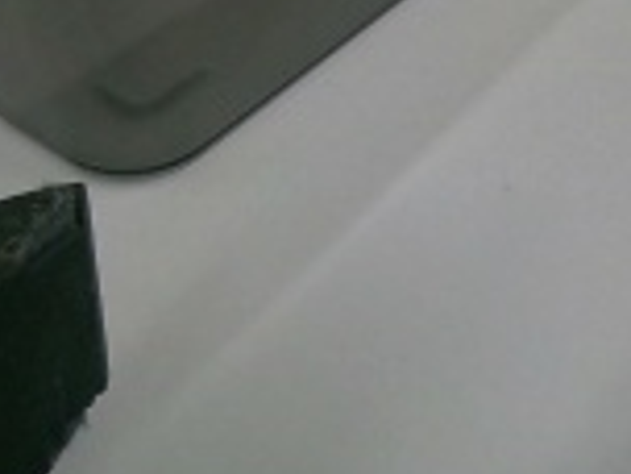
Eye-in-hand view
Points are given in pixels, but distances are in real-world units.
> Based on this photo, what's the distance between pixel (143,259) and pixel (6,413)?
About 12.4 cm
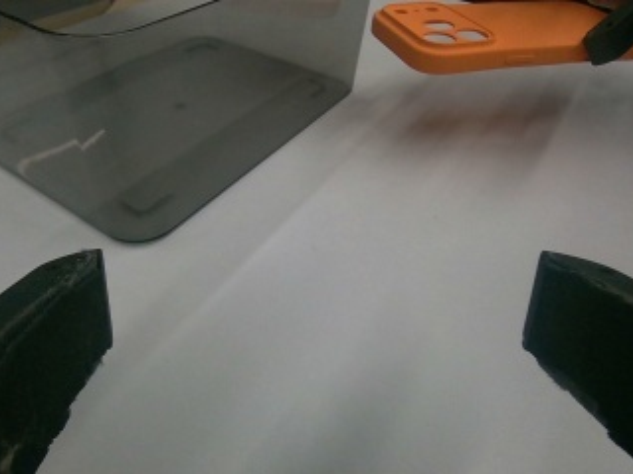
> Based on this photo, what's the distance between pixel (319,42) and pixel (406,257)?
About 13.5 cm
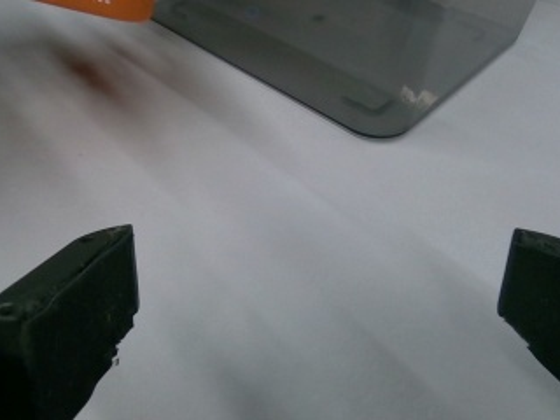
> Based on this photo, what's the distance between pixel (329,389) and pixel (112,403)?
About 6.6 cm
